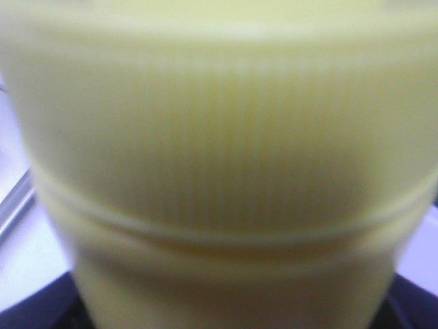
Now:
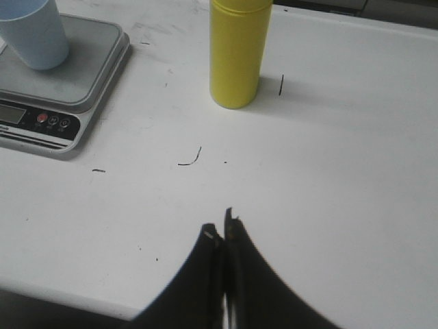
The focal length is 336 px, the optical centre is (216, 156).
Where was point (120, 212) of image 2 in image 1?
out of view
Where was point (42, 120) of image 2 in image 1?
out of view
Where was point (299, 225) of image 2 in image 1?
out of view
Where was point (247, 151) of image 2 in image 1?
out of view
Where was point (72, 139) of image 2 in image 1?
out of view
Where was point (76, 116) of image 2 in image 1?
out of view
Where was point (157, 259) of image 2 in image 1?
out of view
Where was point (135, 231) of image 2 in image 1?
out of view
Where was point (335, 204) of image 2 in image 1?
out of view
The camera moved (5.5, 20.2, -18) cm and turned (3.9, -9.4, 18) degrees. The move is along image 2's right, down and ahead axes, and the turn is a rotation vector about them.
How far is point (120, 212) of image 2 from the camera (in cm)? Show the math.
In image 1: out of view, so can't triangulate
Estimated depth ≈ 37.0 cm
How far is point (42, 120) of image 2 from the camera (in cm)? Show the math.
In image 1: out of view, so can't triangulate
Estimated depth ≈ 40.8 cm
